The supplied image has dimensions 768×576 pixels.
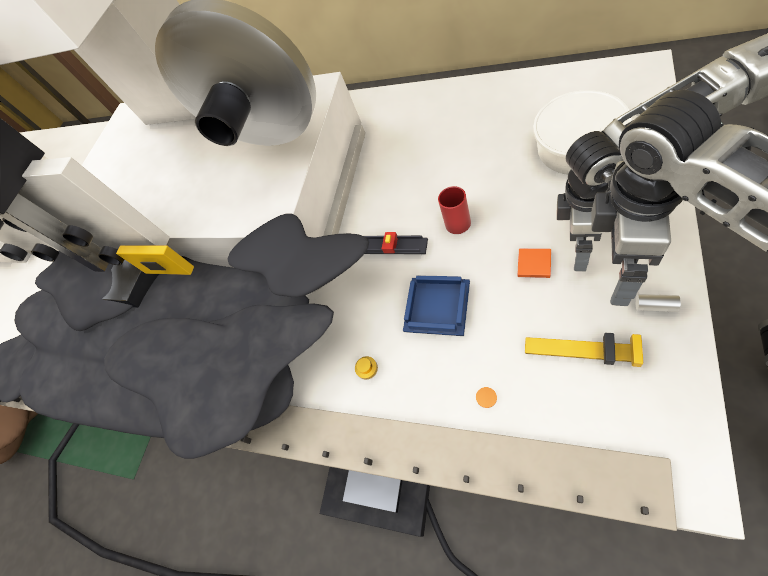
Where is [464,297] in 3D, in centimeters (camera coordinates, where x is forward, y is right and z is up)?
(84.1, 15.4, -1.8)

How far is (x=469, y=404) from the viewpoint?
76.7 centimetres

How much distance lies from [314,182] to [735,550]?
141.5cm

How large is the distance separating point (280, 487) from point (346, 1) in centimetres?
216.6

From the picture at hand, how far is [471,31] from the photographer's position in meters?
2.129

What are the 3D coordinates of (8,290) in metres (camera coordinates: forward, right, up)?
(1.294, -1.108, -0.007)

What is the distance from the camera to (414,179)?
1.046 m

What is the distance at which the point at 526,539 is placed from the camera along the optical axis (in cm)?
127.9

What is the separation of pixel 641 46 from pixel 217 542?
2729 mm

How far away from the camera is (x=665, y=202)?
435 mm

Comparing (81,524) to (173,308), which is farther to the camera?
(81,524)

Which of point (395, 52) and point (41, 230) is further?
point (395, 52)

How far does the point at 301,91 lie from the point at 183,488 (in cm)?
155.3

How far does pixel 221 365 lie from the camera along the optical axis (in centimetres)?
79.5

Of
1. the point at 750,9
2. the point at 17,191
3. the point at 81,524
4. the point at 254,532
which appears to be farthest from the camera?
the point at 750,9

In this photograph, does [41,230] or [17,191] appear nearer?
[17,191]

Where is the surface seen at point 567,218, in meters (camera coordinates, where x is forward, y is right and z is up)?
(0.751, 0.314, 0.119)

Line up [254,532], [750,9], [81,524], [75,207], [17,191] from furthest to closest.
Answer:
[750,9] → [81,524] → [254,532] → [75,207] → [17,191]

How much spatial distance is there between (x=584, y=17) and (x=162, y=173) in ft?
6.392

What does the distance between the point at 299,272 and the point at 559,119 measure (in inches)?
24.71

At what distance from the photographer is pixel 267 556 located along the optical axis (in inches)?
57.42

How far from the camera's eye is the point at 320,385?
865 millimetres

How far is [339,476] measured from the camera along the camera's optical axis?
1.464 m
